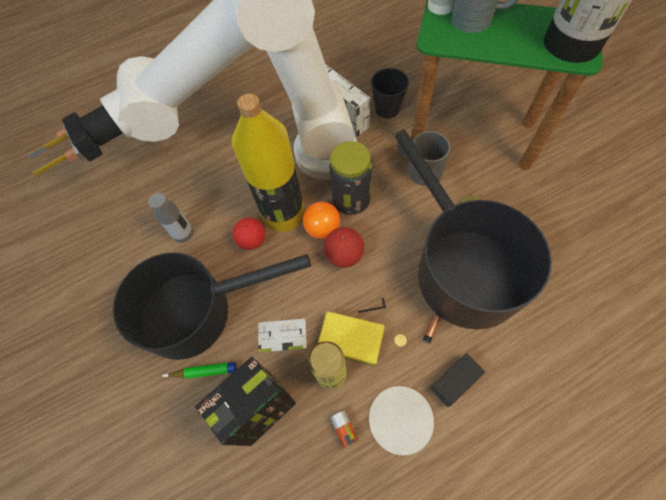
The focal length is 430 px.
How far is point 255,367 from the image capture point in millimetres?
589

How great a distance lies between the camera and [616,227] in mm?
828

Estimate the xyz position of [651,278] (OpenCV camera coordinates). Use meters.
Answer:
(0.579, 0.052, 0.782)

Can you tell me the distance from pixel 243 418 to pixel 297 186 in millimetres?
404

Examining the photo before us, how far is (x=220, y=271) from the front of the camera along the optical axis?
835mm

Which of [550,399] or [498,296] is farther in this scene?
[498,296]

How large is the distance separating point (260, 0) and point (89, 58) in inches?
31.46

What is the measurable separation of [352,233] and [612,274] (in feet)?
1.59

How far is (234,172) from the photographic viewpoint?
0.93 meters

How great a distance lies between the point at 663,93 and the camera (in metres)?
0.96

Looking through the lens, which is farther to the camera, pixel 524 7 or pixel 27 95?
pixel 27 95

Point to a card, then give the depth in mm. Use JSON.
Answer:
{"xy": [281, 335], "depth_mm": 774}

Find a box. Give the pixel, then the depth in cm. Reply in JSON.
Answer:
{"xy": [457, 380], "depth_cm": 69.4}

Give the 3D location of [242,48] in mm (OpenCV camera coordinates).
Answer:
(-136, -302, 645)

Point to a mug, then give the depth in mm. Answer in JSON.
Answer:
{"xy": [429, 151], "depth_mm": 896}

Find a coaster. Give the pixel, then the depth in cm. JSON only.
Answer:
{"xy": [401, 420], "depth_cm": 70.1}

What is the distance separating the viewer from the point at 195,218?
888 mm

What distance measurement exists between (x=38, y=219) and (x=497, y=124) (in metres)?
1.01

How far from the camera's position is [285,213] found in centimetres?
80.3

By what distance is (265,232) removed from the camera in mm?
830

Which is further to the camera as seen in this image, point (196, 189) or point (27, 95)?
point (27, 95)
